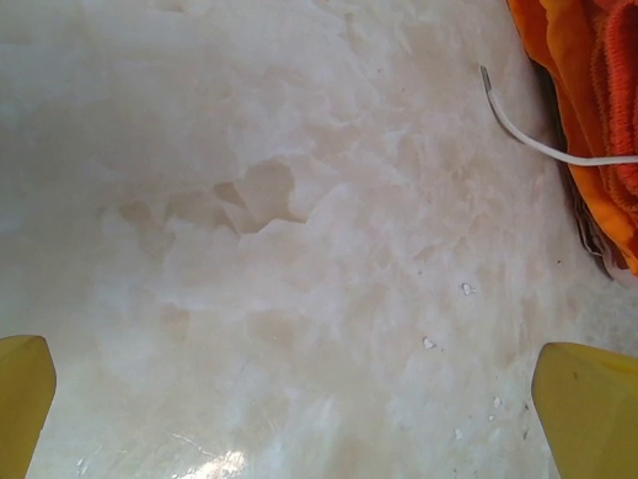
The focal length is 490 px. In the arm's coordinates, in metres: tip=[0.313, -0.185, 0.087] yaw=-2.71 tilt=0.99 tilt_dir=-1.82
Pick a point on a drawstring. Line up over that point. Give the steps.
Drawstring: pixel (572, 159)
Spot straight below the gripper: (125, 343)
Offset right in the image ≈ 0.329 m
Offset up in the image ≈ 0.124 m
Image right, in the arm's axes = (cos(yaw), sin(yaw)) = (cos(-2.71), sin(-2.71)) = (-0.908, -0.418)
Image up, in the arm's axes = (-sin(yaw), cos(yaw)) = (0.418, -0.908)
Move = offset right * image right + offset up * image up = 0.329 * (-0.908, -0.418) + 0.124 * (0.418, -0.908) = (-0.247, -0.250) m
Goal = tip + move = (0.313, -0.185) + (-0.247, -0.250) = (0.066, -0.435) m
Distance to move = sqrt((-0.247)^2 + (-0.250)^2) = 0.351 m
Lined up already (within 0.02 m)? 0.351 >= 0.02, so no
